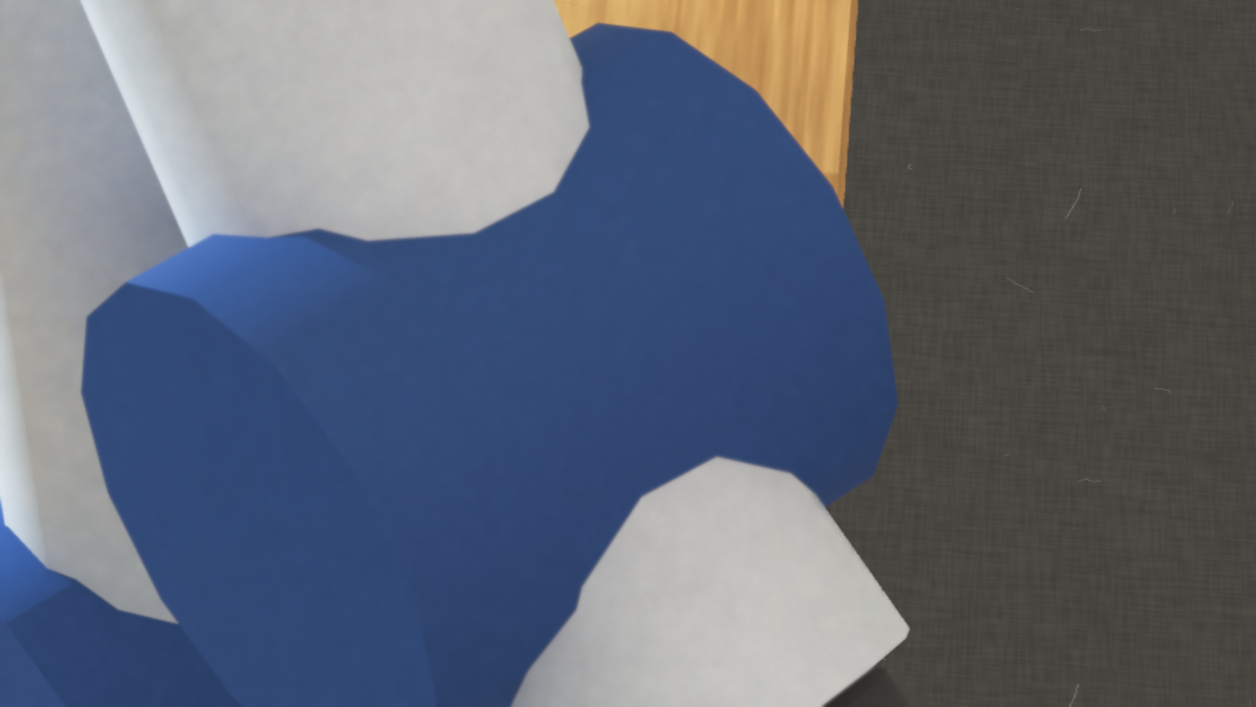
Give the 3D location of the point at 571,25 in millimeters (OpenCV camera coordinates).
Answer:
(-17, -97, 1203)

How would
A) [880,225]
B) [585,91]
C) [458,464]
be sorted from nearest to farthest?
[458,464]
[585,91]
[880,225]

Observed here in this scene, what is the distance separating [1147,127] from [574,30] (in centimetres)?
129.1

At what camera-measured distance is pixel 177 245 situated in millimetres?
721

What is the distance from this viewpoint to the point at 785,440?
0.648 m

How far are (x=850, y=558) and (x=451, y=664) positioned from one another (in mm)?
73

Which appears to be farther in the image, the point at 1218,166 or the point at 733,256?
the point at 1218,166

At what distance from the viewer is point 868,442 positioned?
0.666 m

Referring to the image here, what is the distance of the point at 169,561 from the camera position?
669 millimetres

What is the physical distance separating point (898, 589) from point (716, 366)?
5.068 ft

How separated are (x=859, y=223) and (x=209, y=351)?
1776 mm

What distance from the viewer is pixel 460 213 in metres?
0.626

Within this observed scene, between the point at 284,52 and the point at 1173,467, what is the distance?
1.657m

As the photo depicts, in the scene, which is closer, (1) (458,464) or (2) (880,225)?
(1) (458,464)

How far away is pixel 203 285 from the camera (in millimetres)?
619

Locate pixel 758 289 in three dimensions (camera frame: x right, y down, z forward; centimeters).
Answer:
(2.0, -1.0, 63.9)

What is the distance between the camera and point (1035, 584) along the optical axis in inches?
85.51

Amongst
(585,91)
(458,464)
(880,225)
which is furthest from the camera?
(880,225)

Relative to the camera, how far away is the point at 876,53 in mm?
2499

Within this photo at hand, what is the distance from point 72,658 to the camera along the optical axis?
0.772 meters

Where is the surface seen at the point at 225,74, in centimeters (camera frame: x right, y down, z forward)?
(-6.2, -4.3, 62.5)

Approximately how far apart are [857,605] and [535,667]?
0.053m
